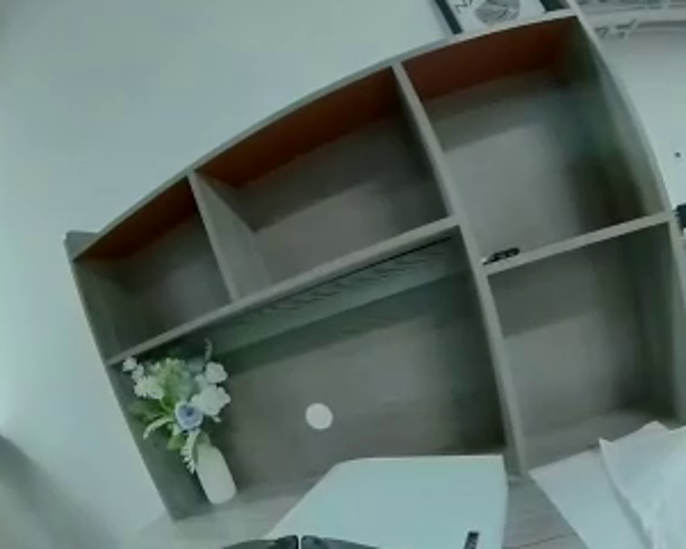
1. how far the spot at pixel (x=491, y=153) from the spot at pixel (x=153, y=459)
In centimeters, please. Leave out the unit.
77.5
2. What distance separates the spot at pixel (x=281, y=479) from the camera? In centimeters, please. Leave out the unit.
57.4
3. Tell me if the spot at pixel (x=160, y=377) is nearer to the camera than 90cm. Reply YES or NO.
YES
